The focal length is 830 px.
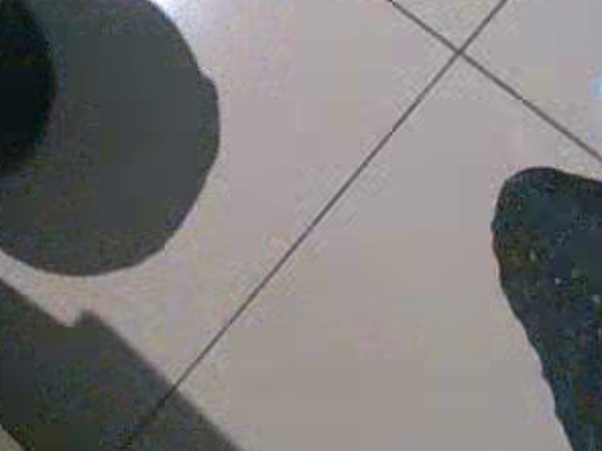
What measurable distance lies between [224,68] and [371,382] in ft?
0.992

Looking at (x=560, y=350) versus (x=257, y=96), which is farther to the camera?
(x=257, y=96)

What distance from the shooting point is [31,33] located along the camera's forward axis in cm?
72.1

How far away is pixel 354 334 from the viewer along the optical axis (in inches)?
29.47

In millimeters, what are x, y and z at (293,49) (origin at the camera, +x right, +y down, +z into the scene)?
(-6, -151, 708)

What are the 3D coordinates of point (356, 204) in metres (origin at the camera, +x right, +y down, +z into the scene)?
(0.046, -0.019, 0.722)

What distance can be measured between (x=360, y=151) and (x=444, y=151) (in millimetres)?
67

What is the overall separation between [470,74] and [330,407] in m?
0.315

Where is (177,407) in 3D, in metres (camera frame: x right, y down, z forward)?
(-0.117, 0.171, 0.798)

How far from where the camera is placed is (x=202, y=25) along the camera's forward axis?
0.715 m

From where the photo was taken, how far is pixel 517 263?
10.4 centimetres

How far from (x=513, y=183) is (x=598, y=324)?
0.026 meters

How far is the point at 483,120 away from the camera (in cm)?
69.1

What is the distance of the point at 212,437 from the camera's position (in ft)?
2.656

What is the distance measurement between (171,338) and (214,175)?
0.166 metres

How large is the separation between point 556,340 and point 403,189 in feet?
2.043

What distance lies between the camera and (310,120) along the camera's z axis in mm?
720

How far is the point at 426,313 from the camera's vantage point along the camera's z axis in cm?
73.3

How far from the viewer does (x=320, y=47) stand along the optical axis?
704 mm

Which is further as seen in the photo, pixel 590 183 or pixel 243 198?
pixel 243 198
